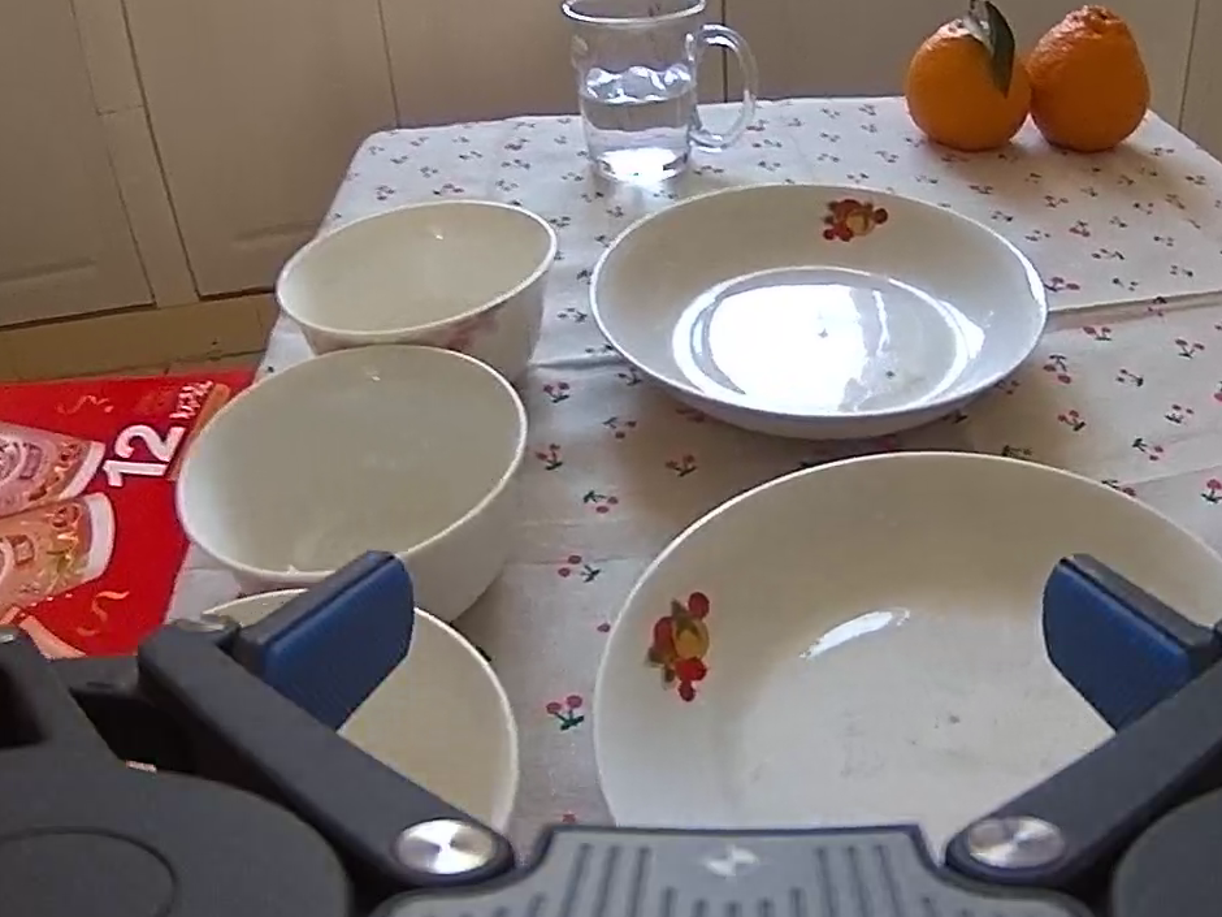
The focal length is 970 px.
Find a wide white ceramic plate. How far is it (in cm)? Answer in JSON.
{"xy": [802, 312], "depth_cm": 42.0}
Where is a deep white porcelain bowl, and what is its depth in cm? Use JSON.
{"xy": [376, 448], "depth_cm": 30.9}
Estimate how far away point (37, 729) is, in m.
0.069
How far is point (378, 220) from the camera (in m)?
0.396
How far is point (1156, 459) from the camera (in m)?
0.339
